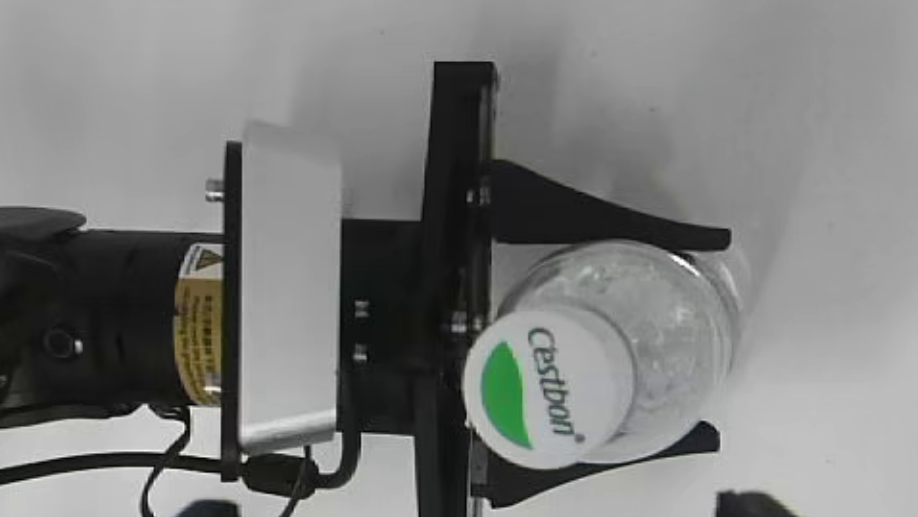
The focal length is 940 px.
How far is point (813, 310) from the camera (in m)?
0.323
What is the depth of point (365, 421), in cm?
27.2
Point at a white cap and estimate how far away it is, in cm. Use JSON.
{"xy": [548, 383], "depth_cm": 17.4}
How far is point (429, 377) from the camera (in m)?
0.260
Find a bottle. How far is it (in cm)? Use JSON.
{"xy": [600, 364], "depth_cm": 17.3}
